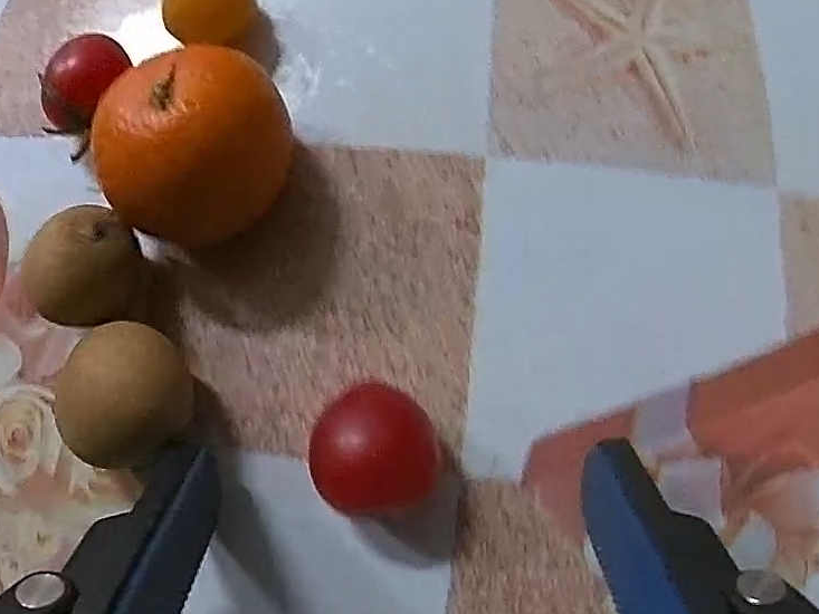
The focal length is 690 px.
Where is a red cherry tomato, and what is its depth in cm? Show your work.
Pixel: (374, 445)
Endpoints: (375, 380), (375, 517)
Apparent size = 517 − 380 = 137 px
Physical size ≈ 2.3 cm
Distance from the camera = focal length × physical size / apparent size = 690 × 2.3 / 137 = 11.6 cm
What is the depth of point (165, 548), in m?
0.086
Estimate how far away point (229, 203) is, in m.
0.118
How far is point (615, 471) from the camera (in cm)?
10.0
